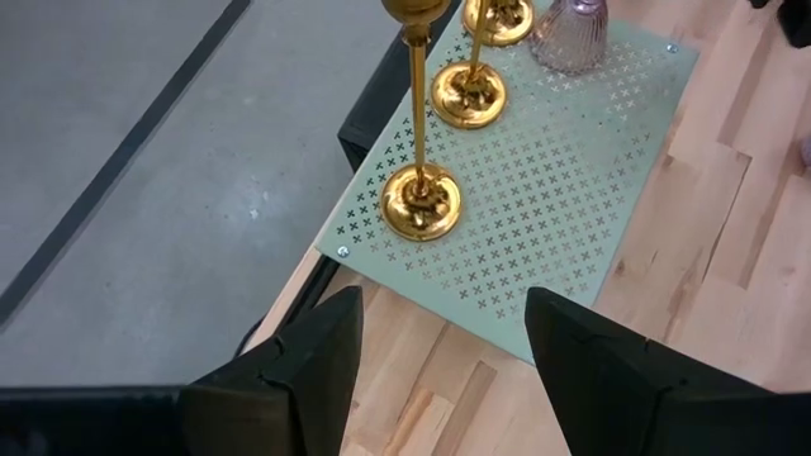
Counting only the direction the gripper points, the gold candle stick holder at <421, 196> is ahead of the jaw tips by 0.221 meters.
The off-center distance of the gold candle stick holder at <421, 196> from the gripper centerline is 0.001 meters to the left.
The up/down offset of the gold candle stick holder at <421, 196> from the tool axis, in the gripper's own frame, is 0.030 meters down.
